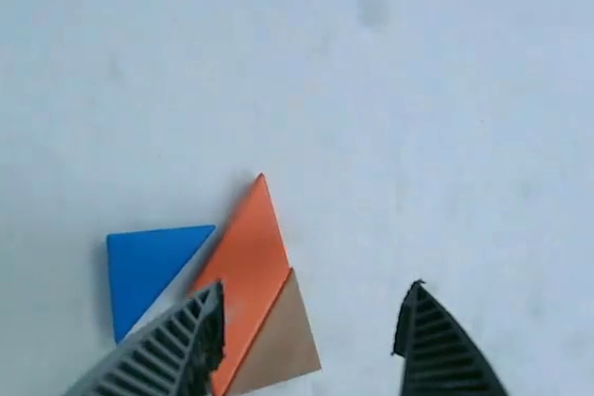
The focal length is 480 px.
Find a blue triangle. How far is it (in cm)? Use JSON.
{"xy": [143, 267], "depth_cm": 14.6}
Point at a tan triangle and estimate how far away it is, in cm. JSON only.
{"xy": [279, 353], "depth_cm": 15.0}
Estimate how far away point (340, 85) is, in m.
0.171
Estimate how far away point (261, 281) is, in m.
0.151
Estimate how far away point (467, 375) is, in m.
0.093
